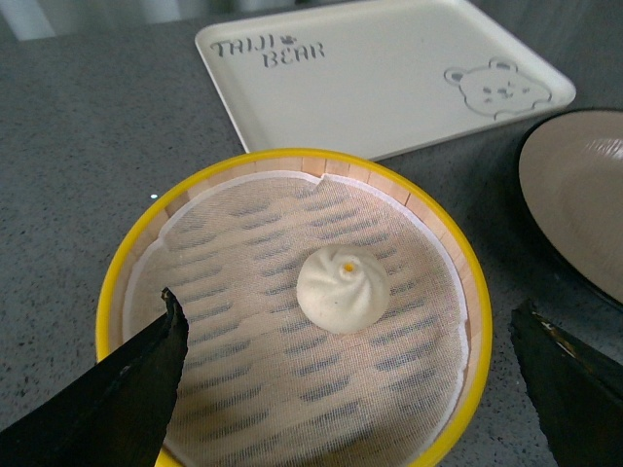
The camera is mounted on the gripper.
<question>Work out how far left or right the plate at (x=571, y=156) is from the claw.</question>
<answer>right 22.8 cm</answer>
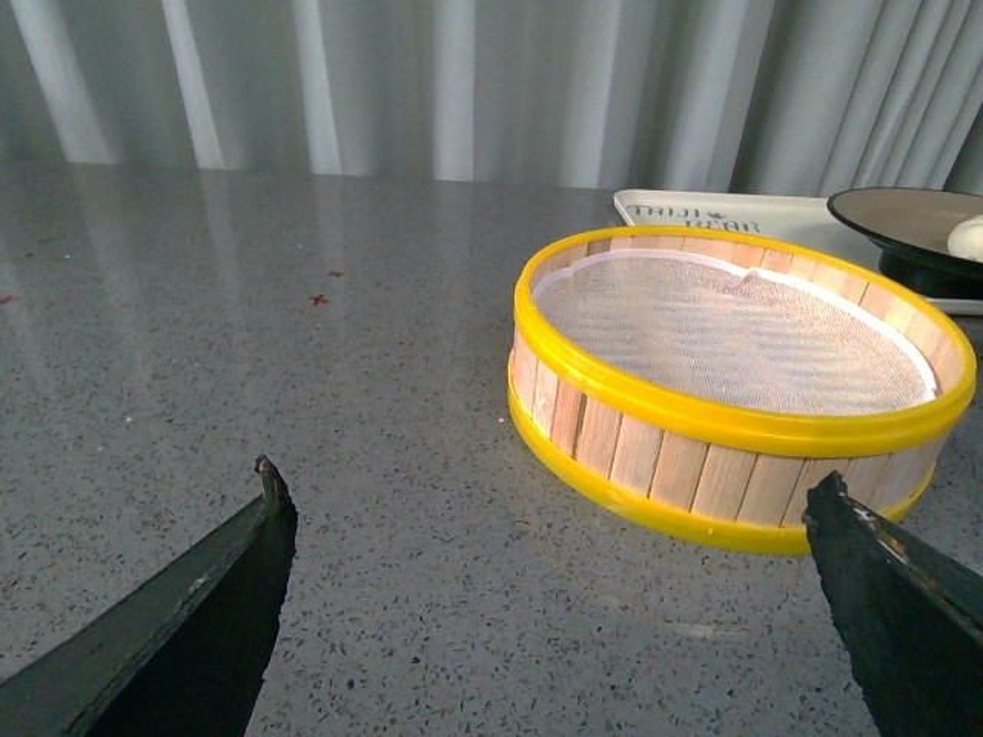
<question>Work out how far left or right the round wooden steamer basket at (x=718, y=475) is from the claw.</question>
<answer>right 8.1 cm</answer>
